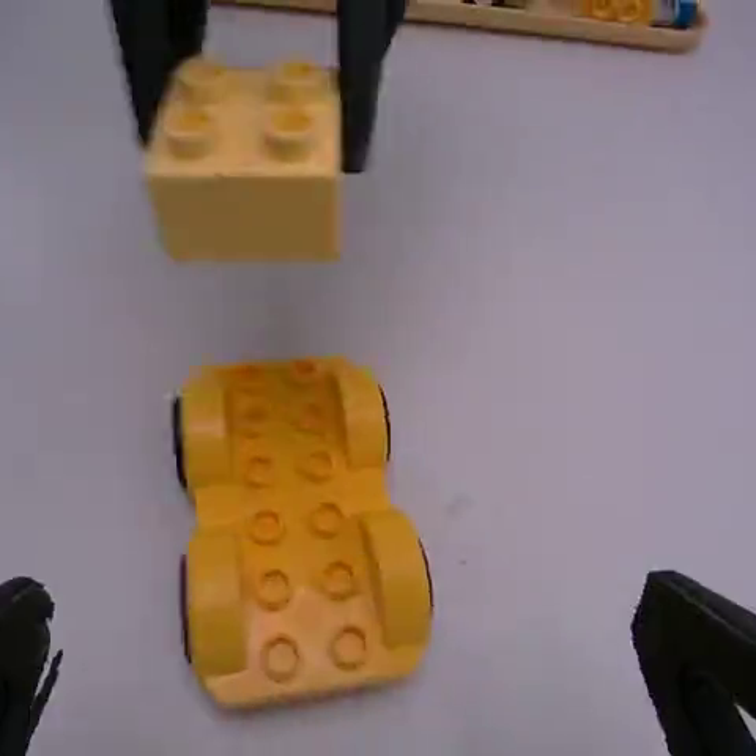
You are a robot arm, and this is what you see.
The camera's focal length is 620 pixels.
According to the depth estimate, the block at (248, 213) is 10.4 centimeters from the camera.
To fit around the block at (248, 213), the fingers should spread 3.2 centimeters.
